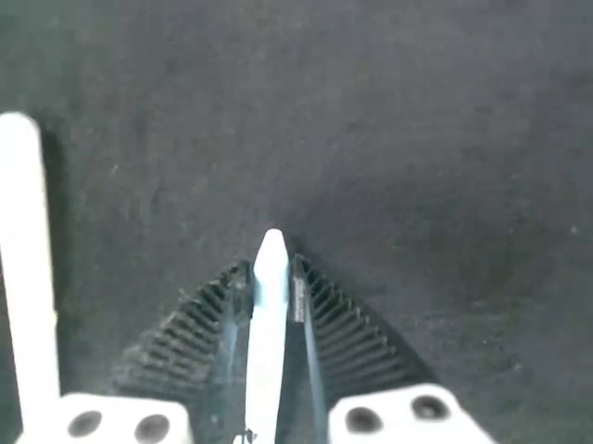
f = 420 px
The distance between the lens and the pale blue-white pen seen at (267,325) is 134 mm.
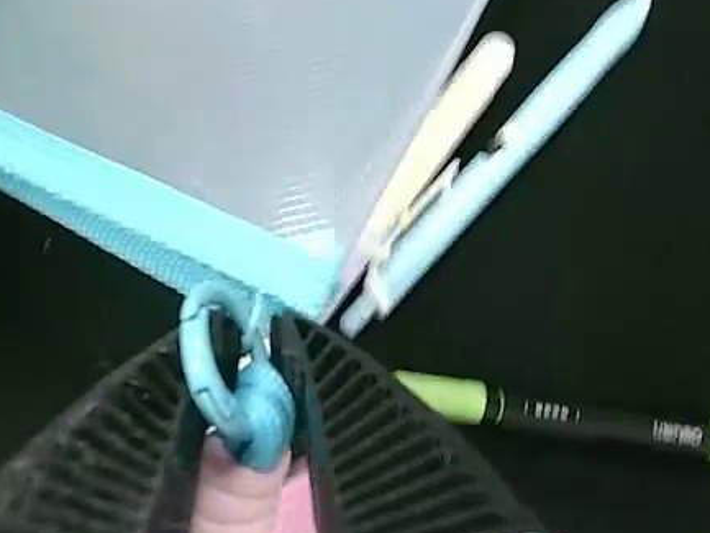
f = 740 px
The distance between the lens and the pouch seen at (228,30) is 211 mm.
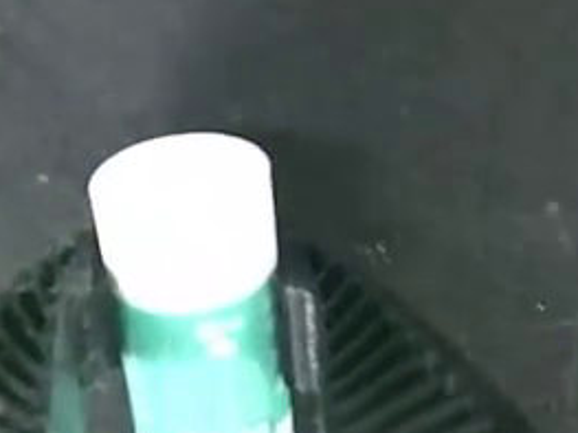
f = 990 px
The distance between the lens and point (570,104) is 119 mm.
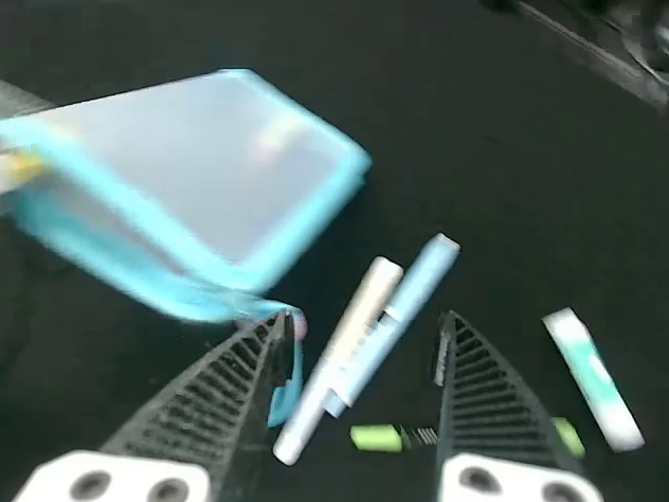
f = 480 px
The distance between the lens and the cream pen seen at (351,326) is 307 mm.
